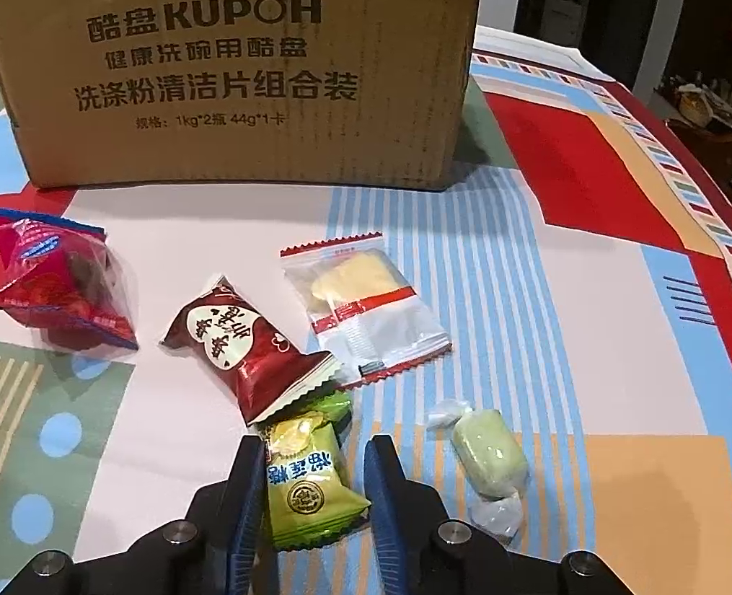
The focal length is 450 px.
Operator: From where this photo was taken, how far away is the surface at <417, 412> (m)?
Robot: 0.139 metres
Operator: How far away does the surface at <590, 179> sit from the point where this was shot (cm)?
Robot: 25.8 centimetres
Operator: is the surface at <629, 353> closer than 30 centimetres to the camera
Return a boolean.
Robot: True
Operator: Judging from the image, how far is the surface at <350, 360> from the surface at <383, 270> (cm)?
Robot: 3.9 centimetres
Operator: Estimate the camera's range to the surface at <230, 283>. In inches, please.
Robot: 6.7 inches
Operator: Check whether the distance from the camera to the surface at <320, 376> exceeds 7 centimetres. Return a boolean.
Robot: True
